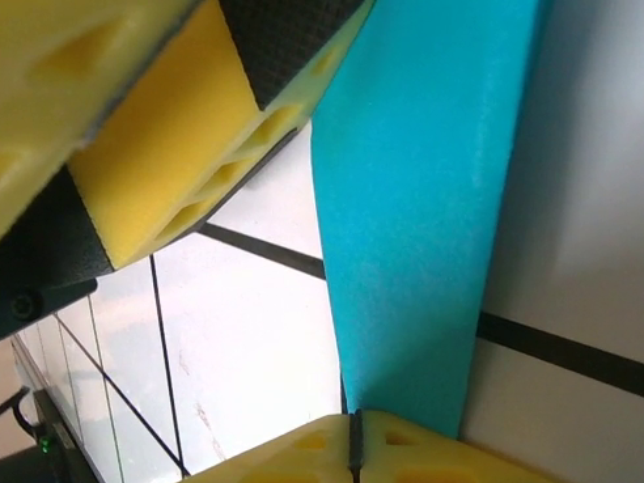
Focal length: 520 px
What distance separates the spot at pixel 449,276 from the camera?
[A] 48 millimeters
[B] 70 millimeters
B
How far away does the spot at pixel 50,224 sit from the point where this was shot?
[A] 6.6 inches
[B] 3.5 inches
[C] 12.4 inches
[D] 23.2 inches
B
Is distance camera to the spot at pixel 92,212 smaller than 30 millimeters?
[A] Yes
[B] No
B
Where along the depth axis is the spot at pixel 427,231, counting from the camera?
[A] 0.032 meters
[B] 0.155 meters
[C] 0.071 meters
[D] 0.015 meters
C
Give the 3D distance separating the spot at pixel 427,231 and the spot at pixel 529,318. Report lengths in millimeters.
18 millimeters
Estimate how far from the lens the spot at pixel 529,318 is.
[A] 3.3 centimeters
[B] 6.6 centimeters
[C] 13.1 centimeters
B
